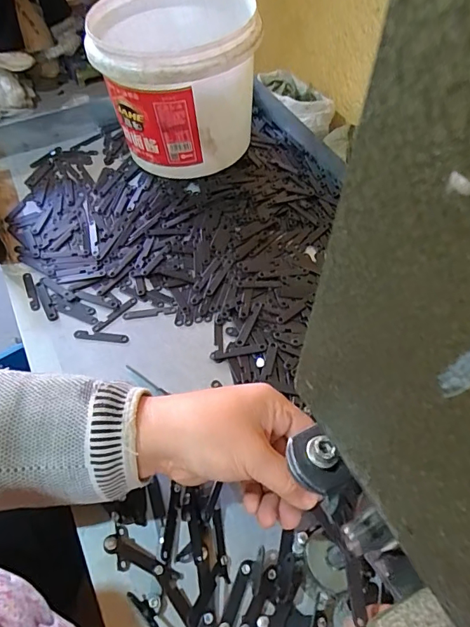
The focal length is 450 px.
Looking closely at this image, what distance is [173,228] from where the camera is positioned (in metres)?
0.50

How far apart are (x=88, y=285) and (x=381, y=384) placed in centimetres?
41.3

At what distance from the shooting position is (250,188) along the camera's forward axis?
1.777ft

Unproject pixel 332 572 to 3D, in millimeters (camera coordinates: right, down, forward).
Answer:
(65, 173, 305)

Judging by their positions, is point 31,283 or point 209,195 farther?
point 209,195

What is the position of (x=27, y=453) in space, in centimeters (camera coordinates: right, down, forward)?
(-12.4, 8.3, 26.6)

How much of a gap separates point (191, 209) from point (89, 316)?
17.4 centimetres

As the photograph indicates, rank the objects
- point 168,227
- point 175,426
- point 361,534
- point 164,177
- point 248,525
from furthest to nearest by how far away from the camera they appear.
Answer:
point 164,177 → point 168,227 → point 248,525 → point 175,426 → point 361,534

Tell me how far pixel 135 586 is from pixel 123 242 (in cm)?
32.7

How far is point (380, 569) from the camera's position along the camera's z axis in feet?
0.66

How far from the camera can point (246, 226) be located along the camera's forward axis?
506 millimetres

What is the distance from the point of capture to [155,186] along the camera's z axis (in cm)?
55.0

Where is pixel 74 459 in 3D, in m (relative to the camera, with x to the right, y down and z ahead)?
(-0.095, 0.087, 0.266)

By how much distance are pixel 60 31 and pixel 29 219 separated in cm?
216.4

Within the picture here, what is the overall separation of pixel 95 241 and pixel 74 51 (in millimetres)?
1980

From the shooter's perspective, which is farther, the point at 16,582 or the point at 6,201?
the point at 6,201

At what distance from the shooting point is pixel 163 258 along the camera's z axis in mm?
477

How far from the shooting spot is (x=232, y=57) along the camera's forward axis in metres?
0.44

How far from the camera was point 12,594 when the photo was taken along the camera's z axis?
0.39 metres

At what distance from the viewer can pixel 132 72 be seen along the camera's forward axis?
17.35 inches

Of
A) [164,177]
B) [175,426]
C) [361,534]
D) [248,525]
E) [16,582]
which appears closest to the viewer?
[361,534]

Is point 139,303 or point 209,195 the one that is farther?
point 209,195

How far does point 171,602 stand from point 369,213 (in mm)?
316
